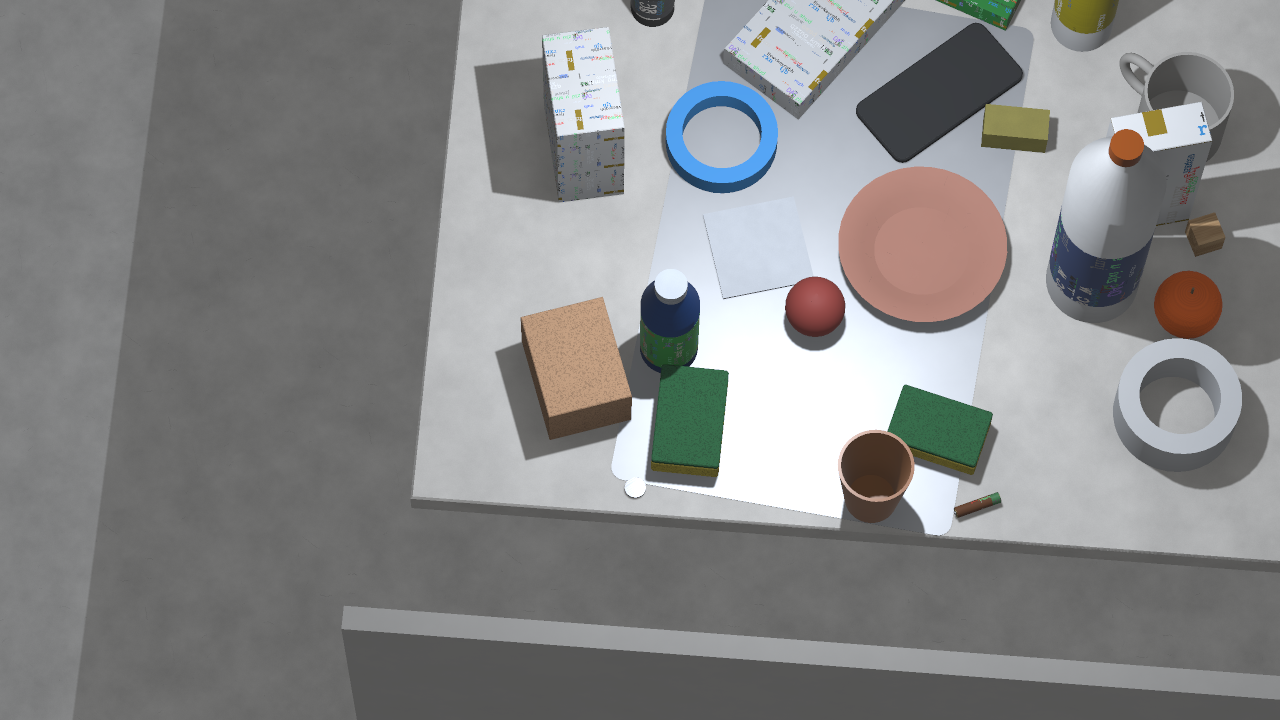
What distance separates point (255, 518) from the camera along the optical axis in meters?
5.092

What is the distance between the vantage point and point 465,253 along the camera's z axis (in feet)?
14.134

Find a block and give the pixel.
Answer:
[1205, 234]

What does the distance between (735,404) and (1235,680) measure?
740mm

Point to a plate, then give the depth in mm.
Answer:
[922,244], 4310 mm

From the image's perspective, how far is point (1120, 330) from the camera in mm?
4284

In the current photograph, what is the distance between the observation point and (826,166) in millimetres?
4344

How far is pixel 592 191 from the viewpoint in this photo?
14.156ft

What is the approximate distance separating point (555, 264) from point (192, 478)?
93.6 centimetres

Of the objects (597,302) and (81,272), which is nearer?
(597,302)

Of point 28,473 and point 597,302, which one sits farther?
point 28,473

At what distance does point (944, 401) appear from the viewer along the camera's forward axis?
422.7 cm

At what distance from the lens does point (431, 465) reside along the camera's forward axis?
4228mm

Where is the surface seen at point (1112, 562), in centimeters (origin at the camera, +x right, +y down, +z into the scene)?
(53.0, 22.7, 508.0)

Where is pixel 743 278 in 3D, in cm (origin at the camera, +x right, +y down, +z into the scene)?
(9.8, -7.7, 429.7)

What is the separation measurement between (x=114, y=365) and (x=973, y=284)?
4.152ft

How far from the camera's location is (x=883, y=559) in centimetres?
507.9

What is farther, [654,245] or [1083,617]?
[1083,617]

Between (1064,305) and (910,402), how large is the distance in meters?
0.180
